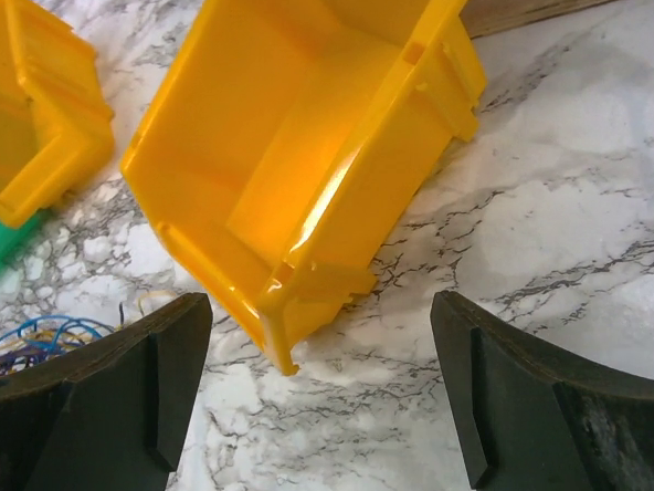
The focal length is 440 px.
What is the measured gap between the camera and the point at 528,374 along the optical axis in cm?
7.8

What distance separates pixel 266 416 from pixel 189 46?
0.194m

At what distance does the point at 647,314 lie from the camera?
0.539 ft

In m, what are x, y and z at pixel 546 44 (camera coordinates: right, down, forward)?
(0.107, -0.098, 0.207)

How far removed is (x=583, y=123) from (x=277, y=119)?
0.160 m

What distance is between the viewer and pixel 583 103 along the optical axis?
0.632 feet

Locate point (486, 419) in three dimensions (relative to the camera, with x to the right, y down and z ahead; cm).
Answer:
(3.8, 4.1, 10.0)

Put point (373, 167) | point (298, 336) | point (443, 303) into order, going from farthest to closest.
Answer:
point (298, 336) > point (373, 167) > point (443, 303)

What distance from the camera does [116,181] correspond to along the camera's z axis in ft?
1.201

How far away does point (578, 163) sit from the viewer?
189 mm

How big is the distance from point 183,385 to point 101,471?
0.043 m

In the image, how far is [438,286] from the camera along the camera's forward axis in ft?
0.686

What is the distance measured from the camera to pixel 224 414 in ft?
0.845

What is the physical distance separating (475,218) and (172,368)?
5.95 inches

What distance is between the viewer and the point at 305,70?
0.810ft

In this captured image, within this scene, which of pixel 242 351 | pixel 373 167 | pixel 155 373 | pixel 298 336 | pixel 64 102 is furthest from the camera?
pixel 64 102

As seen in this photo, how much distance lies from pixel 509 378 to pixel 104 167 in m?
0.386

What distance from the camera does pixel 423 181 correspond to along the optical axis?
0.221 m

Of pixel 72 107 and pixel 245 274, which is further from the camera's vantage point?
pixel 72 107

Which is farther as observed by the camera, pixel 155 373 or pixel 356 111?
pixel 356 111

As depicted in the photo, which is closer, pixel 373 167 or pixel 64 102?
pixel 373 167

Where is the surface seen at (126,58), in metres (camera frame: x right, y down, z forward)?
(-0.185, -0.173, 0.403)
